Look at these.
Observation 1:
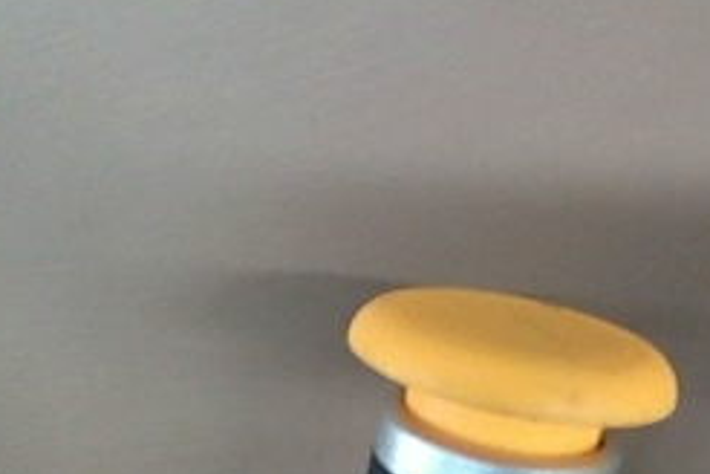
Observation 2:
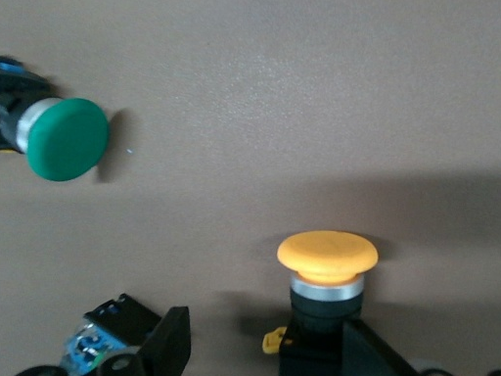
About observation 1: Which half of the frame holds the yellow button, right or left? right
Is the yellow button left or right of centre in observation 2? right
